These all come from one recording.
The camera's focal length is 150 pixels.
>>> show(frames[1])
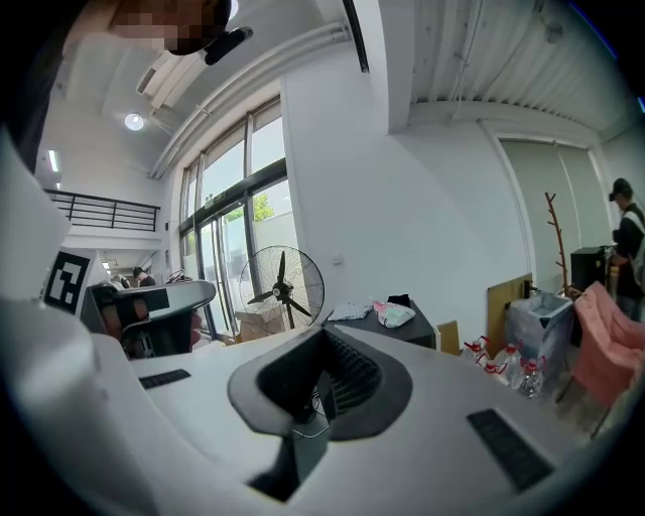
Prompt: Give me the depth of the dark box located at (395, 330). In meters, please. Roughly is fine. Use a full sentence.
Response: The range from the camera to the dark box located at (395, 330) is 0.7 meters.

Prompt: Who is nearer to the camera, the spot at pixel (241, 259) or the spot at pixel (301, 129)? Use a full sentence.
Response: Of the spot at pixel (241, 259) and the spot at pixel (301, 129), nearest the camera position is the spot at pixel (301, 129).

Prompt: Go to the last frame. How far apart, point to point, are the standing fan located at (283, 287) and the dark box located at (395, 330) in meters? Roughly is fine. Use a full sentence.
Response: The dark box located at (395, 330) lies at a distance from the standing fan located at (283, 287) of about 1.0 meters.

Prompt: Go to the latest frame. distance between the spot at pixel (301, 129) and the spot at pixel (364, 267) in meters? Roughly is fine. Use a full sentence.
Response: Measured point to point, the spot at pixel (301, 129) and the spot at pixel (364, 267) are 1.9 meters apart.

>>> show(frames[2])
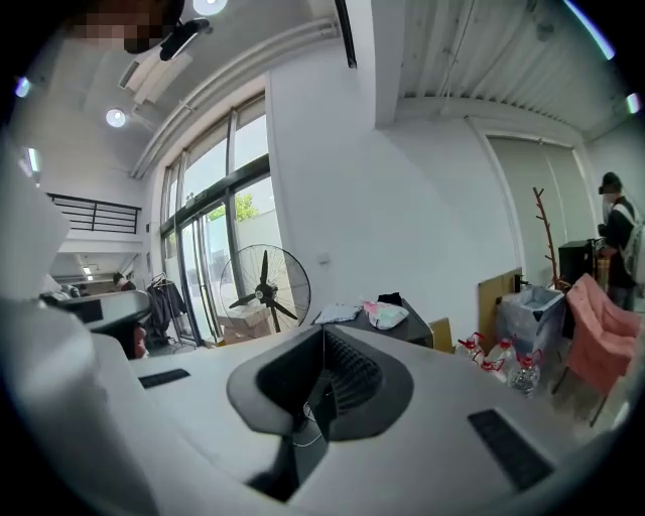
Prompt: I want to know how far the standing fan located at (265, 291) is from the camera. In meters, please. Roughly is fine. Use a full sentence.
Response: The depth of the standing fan located at (265, 291) is 1.2 meters.

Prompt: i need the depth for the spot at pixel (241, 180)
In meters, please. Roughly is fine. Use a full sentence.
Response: In this image, the depth of the spot at pixel (241, 180) is roughly 2.0 meters.

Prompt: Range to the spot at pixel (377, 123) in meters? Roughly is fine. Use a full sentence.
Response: The estimated depth of the spot at pixel (377, 123) from the camera is 1.2 meters.

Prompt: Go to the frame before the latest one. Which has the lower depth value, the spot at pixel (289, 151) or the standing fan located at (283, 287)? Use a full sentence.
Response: From the camera's viewpoint, the closer of the spot at pixel (289, 151) and the standing fan located at (283, 287) is the standing fan located at (283, 287).

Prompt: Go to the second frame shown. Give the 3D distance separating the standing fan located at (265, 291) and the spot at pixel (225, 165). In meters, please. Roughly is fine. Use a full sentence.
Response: The Euclidean distance from the standing fan located at (265, 291) to the spot at pixel (225, 165) measures 2.5 meters.

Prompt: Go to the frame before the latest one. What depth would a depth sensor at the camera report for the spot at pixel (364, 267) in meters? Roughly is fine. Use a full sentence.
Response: The distance between the camera and the spot at pixel (364, 267) comes out to 1.5 meters.

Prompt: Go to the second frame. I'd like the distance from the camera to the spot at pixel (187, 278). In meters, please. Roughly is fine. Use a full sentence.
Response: Relative to the camera, the spot at pixel (187, 278) sits at a depth of 2.6 meters.

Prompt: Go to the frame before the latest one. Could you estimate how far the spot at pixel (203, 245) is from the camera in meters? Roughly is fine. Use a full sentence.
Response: Measured from the camera, the spot at pixel (203, 245) is 2.9 meters away.

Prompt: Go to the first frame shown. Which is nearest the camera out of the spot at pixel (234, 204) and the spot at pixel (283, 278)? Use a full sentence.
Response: Weighing the spot at pixel (234, 204) against the spot at pixel (283, 278) for camera distance, the nearer is the spot at pixel (283, 278).

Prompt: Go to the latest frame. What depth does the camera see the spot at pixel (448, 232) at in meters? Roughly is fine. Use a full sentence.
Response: The estimated depth of the spot at pixel (448, 232) from the camera is 1.2 meters.

